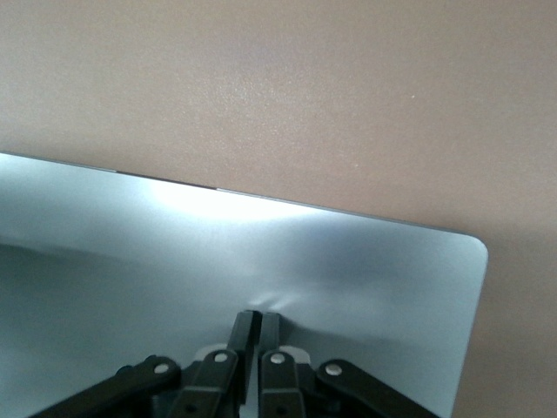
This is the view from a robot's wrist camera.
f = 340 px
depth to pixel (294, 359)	118 mm
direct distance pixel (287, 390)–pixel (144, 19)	180 mm
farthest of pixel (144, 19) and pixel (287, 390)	pixel (144, 19)
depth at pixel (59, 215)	178 mm
